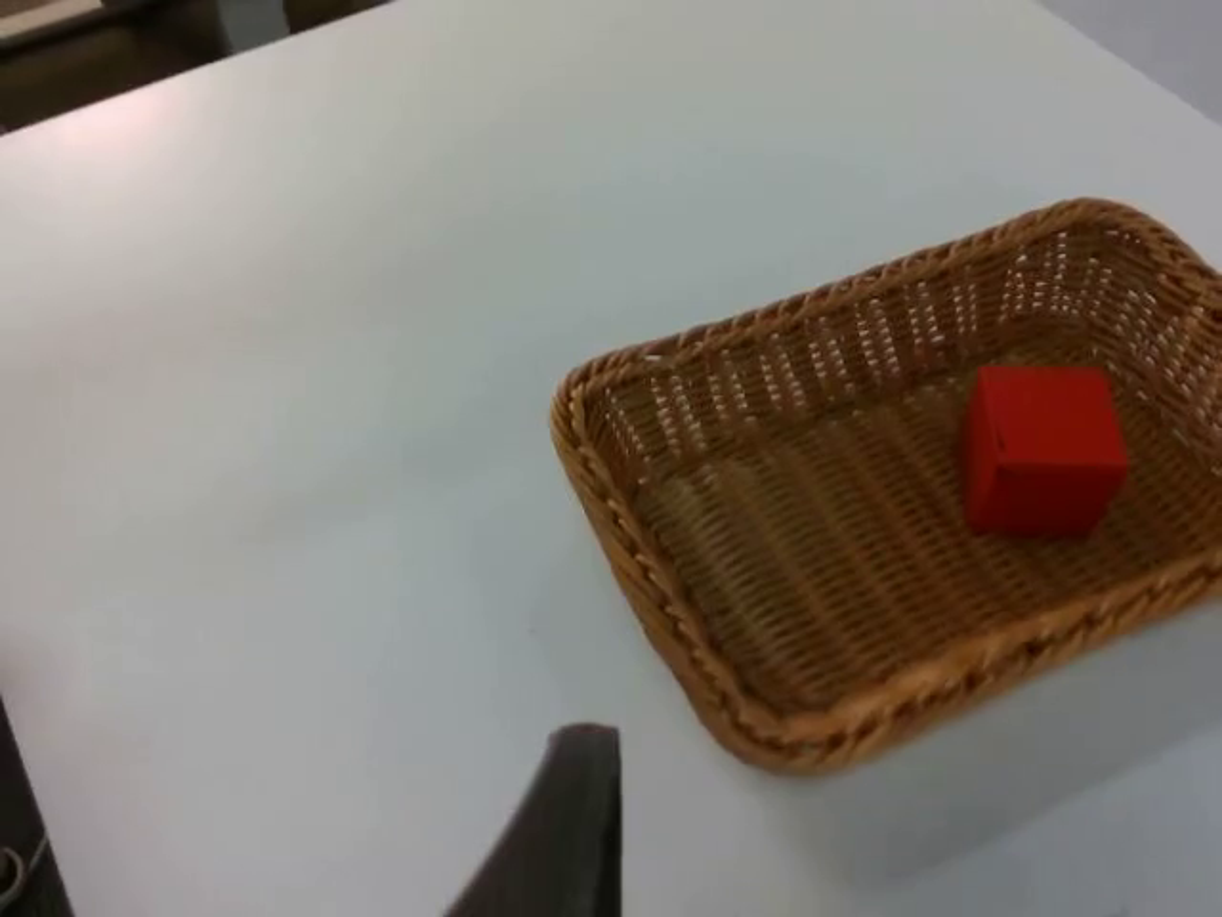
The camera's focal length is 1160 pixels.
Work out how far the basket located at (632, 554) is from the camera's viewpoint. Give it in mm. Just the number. 426
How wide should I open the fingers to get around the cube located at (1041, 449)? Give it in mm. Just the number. 61
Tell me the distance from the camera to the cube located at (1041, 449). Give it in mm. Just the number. 442
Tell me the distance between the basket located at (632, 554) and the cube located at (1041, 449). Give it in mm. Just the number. 160
